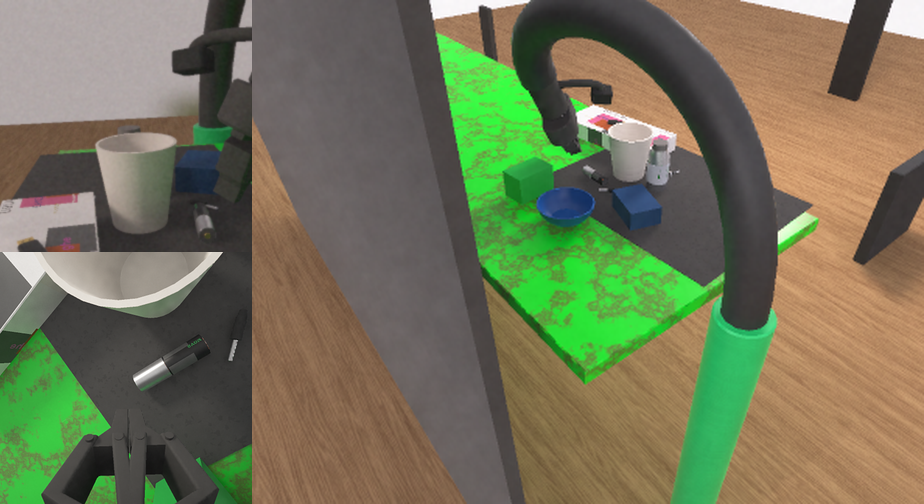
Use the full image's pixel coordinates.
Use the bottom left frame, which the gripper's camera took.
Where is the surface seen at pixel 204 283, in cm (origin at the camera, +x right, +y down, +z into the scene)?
(6.5, -7.8, 15.0)

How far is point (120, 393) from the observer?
181 mm

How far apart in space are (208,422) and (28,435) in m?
0.20

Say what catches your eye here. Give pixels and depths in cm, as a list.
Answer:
- box (1,315): 15.8 cm
- battery (172,363): 14.7 cm

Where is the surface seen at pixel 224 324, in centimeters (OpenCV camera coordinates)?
(8.2, -4.5, 15.0)

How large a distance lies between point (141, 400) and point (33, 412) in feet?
0.42

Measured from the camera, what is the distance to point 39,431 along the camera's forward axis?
8.40 inches

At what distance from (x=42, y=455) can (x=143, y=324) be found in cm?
18.8

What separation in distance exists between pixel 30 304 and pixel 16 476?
8.20 inches

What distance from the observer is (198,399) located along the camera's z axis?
0.534 feet

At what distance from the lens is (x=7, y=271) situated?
15.1 cm

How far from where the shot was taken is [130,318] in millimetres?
169

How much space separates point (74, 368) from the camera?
19.0 centimetres

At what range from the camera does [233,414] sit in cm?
15.7

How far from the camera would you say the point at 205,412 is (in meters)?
0.16
